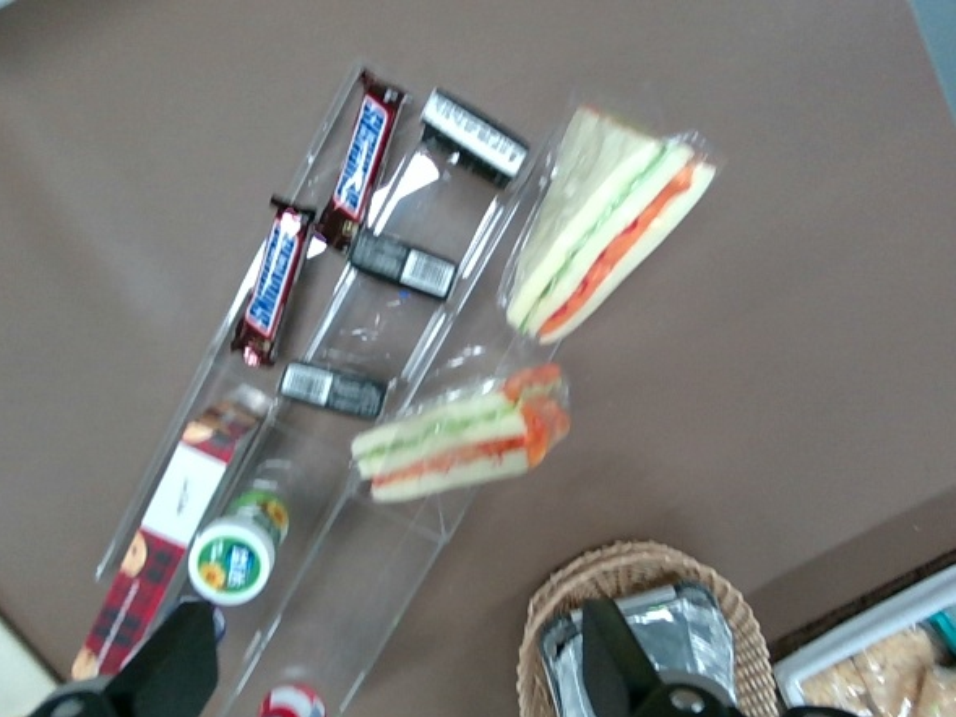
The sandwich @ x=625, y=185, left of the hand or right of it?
Right, as far as I can tell.

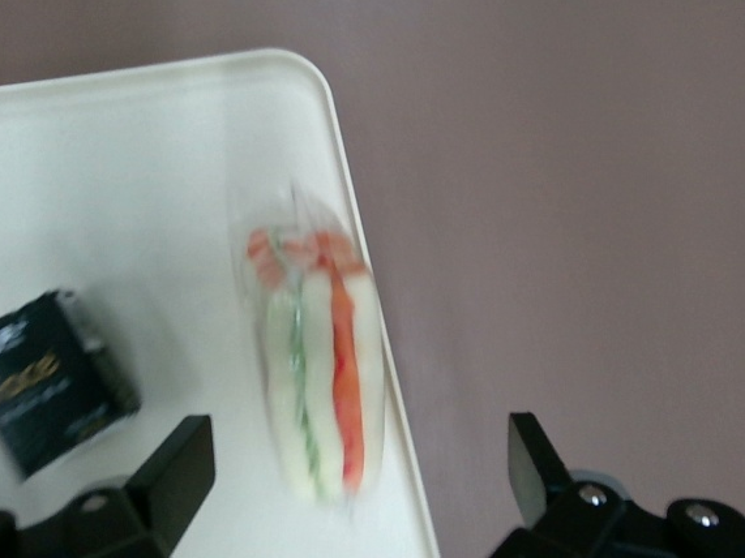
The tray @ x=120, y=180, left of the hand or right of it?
Left, as far as I can tell.

